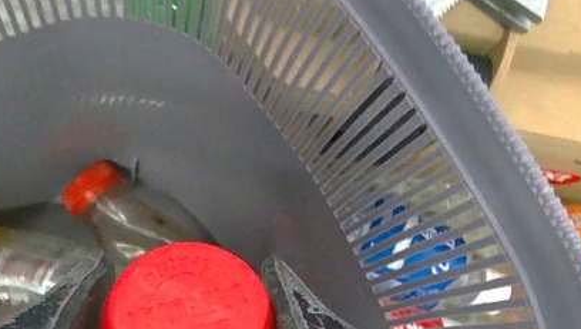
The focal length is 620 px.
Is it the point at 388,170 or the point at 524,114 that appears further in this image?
the point at 524,114

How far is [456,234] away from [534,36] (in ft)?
0.477

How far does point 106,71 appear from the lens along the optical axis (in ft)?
0.894

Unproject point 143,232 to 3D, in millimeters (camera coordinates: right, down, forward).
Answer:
(-82, 38, 333)

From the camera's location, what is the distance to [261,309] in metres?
0.113

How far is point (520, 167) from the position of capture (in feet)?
0.496

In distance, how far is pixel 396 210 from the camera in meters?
0.196

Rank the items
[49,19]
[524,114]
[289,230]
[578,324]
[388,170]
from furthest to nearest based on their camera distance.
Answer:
[524,114] > [289,230] > [49,19] > [388,170] > [578,324]

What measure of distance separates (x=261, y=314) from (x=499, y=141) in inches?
2.99

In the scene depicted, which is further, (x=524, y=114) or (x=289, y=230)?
(x=524, y=114)

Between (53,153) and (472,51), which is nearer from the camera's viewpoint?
(472,51)

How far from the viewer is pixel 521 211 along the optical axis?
15.4cm

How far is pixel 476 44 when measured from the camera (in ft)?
0.908

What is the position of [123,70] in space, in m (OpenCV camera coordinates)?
(-0.076, -0.042, 0.272)

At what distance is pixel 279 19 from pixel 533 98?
151mm

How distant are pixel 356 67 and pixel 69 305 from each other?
114mm

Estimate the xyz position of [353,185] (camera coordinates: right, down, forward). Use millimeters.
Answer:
(21, 8, 215)

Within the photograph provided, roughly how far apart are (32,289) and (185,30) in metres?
0.159

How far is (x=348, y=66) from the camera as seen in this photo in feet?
0.621

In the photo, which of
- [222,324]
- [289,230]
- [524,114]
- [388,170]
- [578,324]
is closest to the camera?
[222,324]

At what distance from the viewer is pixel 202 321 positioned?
110 mm

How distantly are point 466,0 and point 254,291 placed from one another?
19.5 cm

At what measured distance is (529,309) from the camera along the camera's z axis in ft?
0.517
